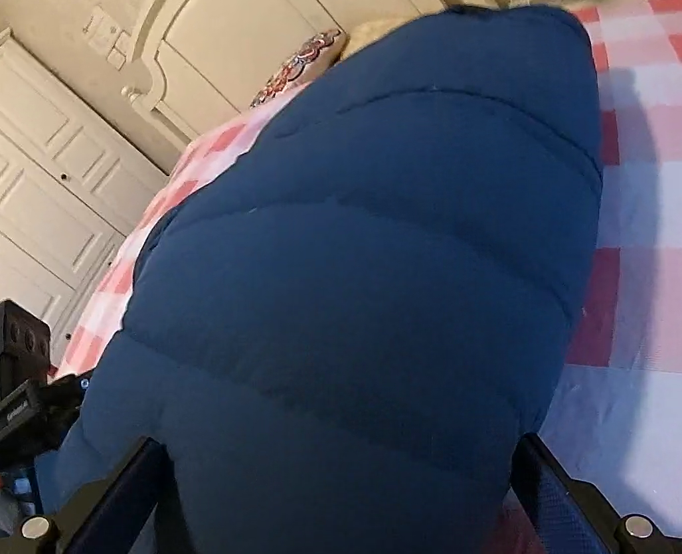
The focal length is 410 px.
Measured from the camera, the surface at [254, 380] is ten centimetres away.
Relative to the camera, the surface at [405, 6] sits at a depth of ninety-six centimetres.
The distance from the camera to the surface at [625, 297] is thirteen centimetres.
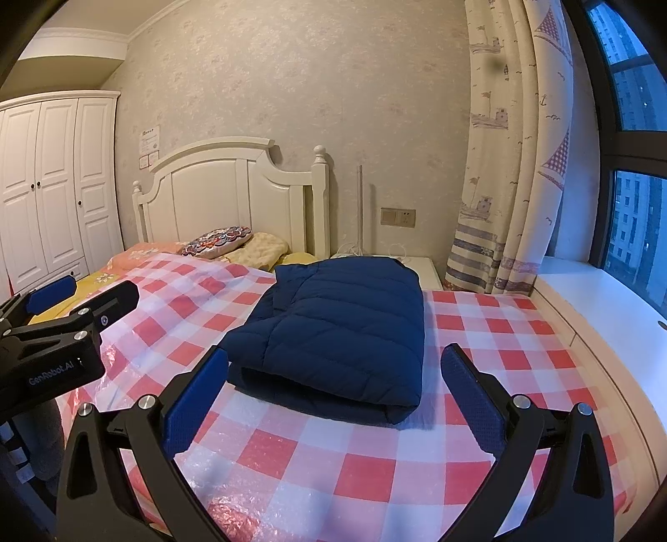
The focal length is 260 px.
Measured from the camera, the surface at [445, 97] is ninety-four centimetres away.
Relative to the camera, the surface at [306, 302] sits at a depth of thirty-four centimetres.
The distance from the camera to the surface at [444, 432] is twenty-five centimetres.
